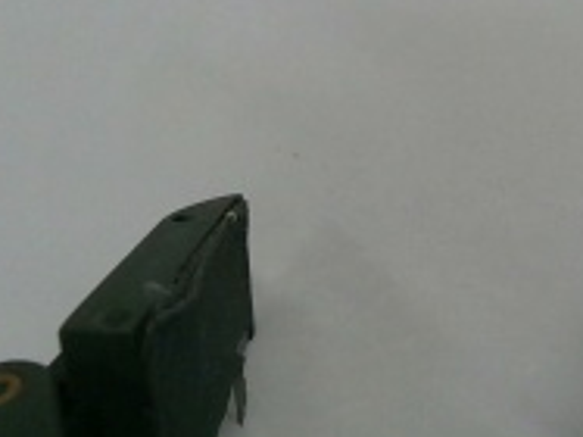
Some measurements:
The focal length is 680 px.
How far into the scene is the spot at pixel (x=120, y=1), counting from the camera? 160 mm.
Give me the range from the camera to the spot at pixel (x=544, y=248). 120 mm or so.
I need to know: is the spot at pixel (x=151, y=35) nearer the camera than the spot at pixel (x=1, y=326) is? No.
